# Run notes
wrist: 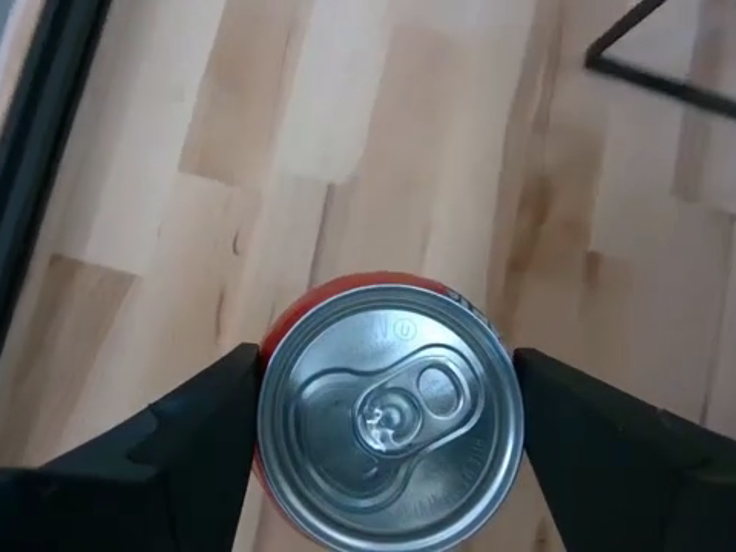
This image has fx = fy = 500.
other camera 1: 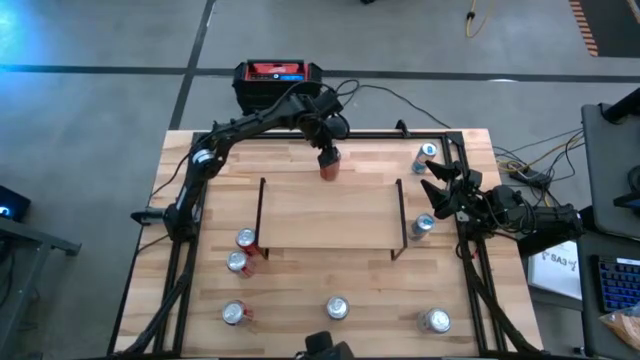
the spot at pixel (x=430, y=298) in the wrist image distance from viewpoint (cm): 9.9
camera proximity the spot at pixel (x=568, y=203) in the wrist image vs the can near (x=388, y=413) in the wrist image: can near (x=388, y=413) in the wrist image
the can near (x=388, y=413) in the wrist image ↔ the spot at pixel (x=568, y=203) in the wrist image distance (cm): 21.1
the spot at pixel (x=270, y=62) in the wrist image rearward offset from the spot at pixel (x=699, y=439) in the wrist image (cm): 17.9
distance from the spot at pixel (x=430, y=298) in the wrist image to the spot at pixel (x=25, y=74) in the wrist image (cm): 22.1
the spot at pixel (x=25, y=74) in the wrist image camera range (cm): 21.2
